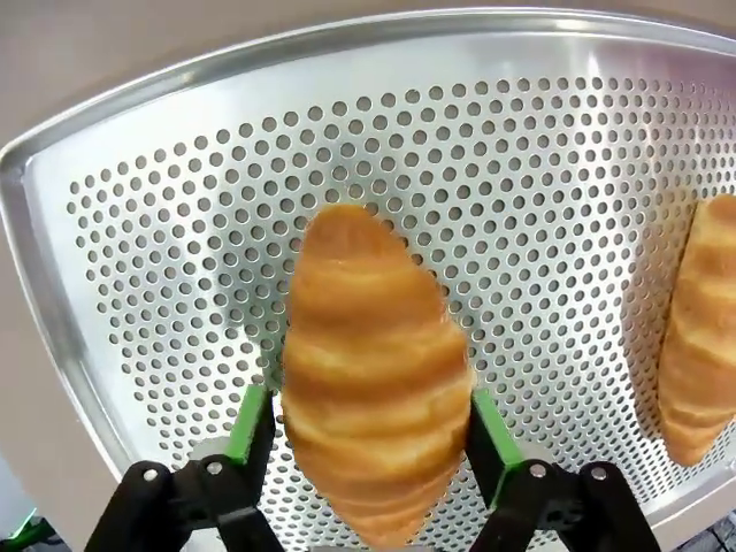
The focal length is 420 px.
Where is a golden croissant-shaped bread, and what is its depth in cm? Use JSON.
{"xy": [380, 380], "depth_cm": 11.0}
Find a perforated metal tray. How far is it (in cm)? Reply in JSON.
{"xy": [541, 148], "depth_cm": 13.5}
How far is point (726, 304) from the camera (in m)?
0.125
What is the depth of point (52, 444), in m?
0.168
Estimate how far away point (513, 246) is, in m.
0.147
